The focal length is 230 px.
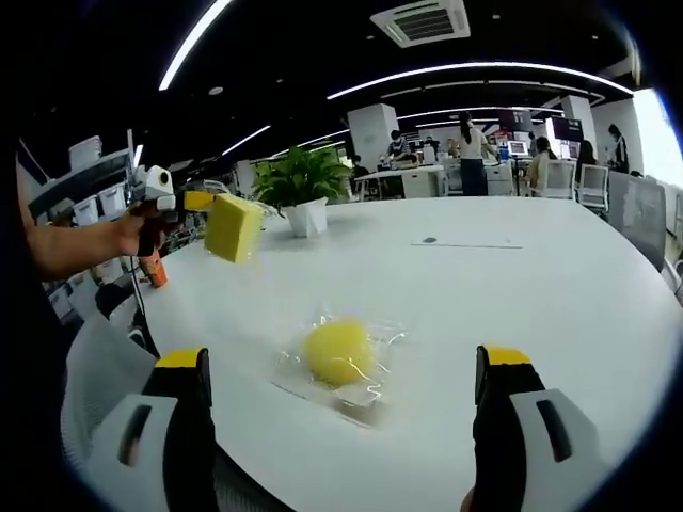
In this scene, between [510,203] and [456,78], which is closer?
[510,203]

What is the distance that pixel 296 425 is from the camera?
0.600 ft

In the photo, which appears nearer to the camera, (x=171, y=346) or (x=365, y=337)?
(x=365, y=337)

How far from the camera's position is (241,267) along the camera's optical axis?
0.684 metres

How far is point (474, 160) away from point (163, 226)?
9.184ft

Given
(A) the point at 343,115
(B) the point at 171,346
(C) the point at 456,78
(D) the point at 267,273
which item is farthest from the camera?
(A) the point at 343,115

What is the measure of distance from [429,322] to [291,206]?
62.0cm

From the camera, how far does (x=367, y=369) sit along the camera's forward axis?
9.14 inches

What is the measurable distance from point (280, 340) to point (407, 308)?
0.673ft

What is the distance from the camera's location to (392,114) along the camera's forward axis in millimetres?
4840

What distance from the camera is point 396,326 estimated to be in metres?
0.303

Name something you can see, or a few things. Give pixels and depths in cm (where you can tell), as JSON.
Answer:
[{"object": "white worktop", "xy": [555, 309]}, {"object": "yellow block", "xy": [234, 227], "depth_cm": 28.9}]

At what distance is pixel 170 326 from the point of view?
1.317 feet

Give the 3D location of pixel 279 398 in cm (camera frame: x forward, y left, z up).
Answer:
(22.0, 7.7, -17.5)

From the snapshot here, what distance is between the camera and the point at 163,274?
2.309ft

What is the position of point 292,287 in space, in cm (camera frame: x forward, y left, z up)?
(48.3, 11.0, -7.7)

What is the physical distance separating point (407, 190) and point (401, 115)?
142.79 inches

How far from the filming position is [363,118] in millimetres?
4813
